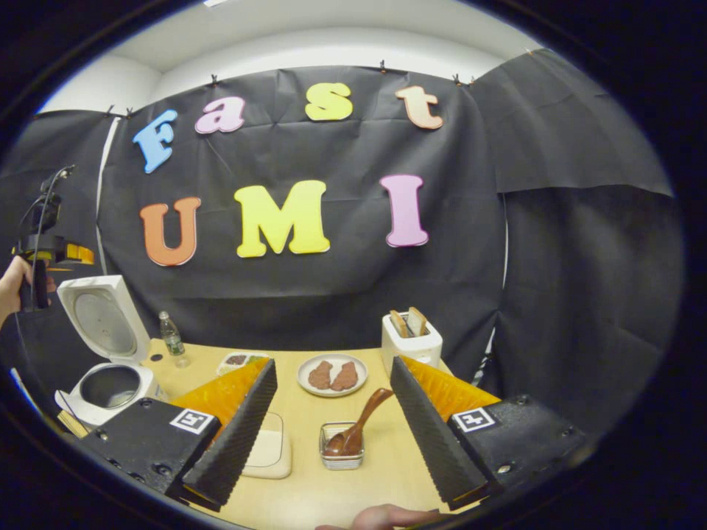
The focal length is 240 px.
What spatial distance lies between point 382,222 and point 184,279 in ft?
2.75

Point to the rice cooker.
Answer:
(109, 368)

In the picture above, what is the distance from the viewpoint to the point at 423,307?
92.6 centimetres

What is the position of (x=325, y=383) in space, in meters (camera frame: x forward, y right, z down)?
(0.564, -0.069, 0.363)

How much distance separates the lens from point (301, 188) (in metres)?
0.86

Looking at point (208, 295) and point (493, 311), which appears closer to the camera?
point (208, 295)

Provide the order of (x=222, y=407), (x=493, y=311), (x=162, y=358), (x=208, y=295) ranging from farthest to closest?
1. (x=493, y=311)
2. (x=208, y=295)
3. (x=162, y=358)
4. (x=222, y=407)

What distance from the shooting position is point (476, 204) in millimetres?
915

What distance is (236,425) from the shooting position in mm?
62

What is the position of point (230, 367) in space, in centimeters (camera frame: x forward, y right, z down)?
(61.2, -38.2, 37.1)

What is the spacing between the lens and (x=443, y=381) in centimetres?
10.5

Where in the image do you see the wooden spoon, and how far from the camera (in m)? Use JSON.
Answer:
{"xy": [359, 425], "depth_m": 0.311}

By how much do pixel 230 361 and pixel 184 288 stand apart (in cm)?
41.6

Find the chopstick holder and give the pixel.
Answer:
[342, 464]

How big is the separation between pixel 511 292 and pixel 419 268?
46.2 cm

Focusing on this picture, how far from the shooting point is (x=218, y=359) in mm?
661

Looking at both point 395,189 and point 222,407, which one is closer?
point 222,407

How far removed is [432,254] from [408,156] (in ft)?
1.56

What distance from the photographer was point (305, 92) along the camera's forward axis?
2.645 feet

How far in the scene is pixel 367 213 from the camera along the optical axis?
880 millimetres
